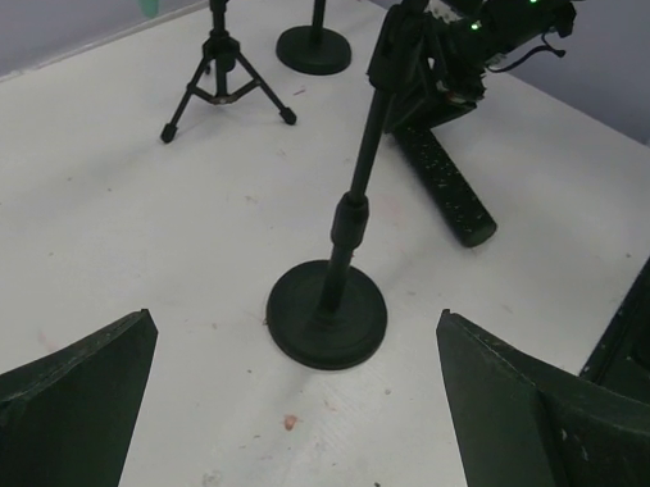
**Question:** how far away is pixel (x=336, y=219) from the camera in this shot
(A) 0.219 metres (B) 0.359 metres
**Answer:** (B) 0.359 metres

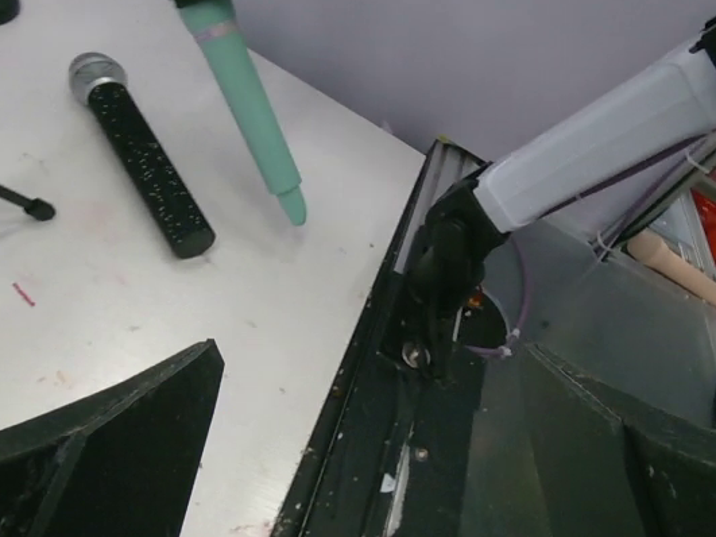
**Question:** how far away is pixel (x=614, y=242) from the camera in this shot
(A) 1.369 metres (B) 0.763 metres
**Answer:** (B) 0.763 metres

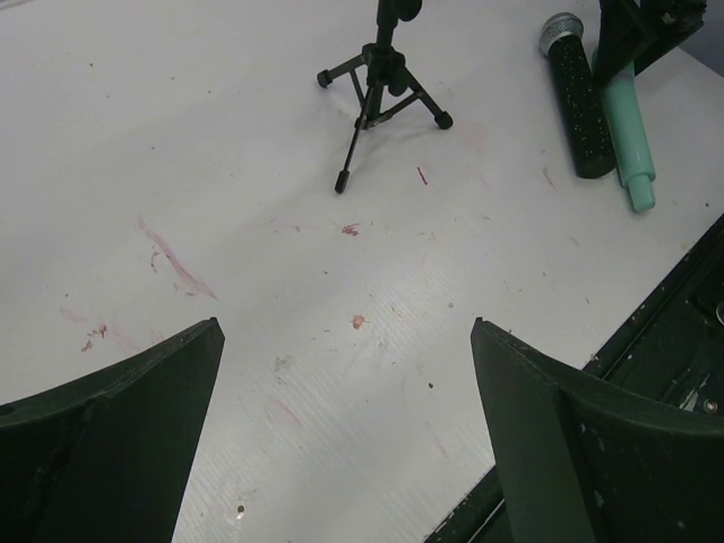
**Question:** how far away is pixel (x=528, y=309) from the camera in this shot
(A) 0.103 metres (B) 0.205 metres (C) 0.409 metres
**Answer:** (C) 0.409 metres

